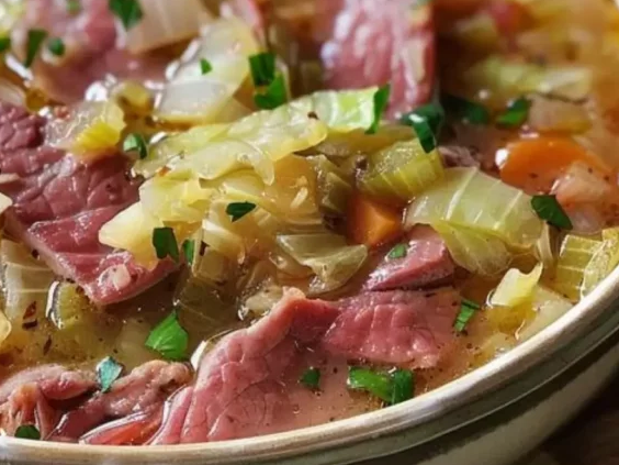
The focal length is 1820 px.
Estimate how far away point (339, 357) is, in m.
0.32
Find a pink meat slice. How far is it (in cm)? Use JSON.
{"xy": [11, 169], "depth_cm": 35.1}
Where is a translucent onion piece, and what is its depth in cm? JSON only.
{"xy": [477, 208], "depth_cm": 34.0}
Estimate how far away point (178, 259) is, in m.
0.33
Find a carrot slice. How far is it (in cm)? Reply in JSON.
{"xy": [543, 162], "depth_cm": 36.1}
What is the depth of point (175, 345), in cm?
32.4
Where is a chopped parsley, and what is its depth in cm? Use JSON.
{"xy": [383, 384], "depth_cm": 31.7}
